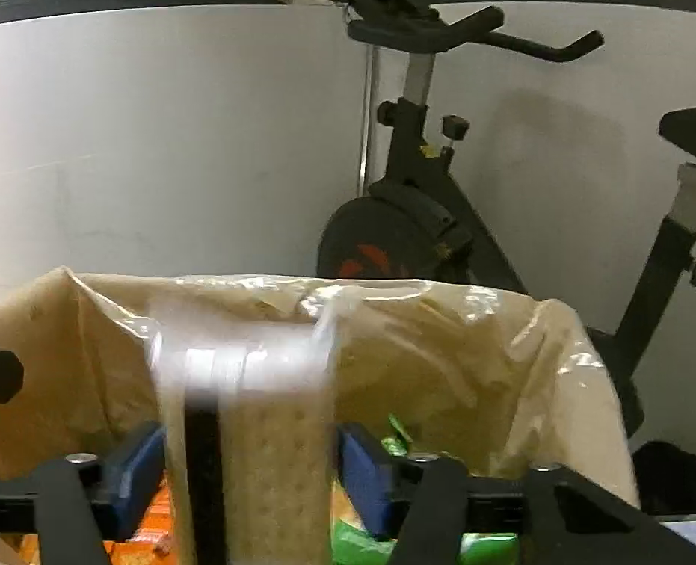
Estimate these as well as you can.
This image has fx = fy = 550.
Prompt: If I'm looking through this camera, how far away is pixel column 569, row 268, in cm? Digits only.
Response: 117.2

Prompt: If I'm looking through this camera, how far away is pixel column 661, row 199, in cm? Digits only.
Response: 95.7

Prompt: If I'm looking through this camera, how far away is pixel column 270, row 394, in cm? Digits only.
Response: 12.3

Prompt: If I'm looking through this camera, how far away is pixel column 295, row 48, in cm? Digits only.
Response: 128.5

